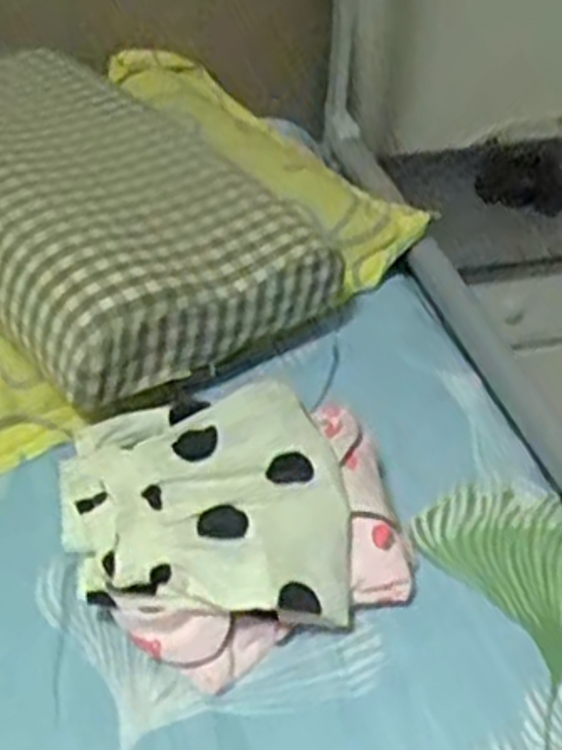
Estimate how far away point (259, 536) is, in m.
0.733
